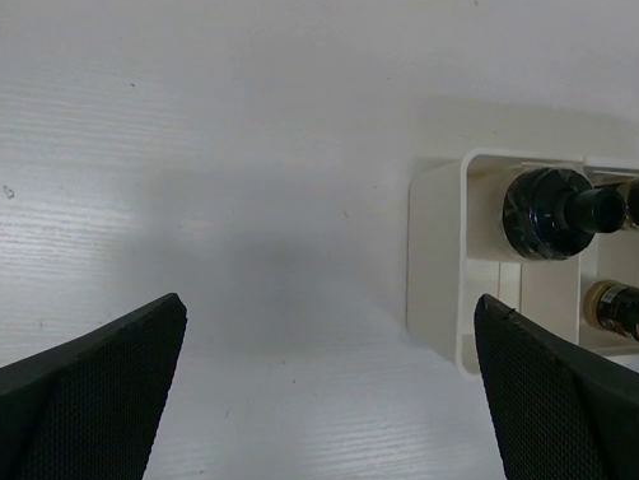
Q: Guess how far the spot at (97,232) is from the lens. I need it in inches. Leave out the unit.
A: 12.6
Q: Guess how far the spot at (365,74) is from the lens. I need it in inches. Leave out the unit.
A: 14.7
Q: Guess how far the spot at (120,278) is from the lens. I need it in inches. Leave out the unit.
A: 12.7
